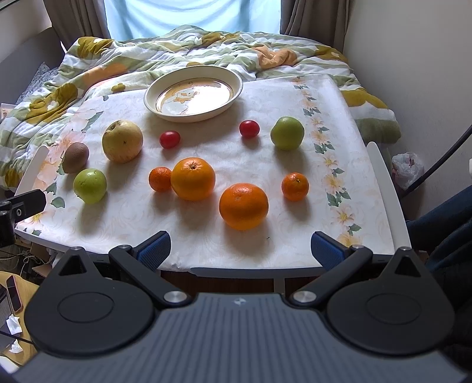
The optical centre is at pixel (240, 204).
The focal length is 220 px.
Prompt: Give the large yellow-green apple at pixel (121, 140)'s coordinates in the camera frame, in inches, with axes x forward, y left, z up.
Response: (11.5, 6.9, 2.5)

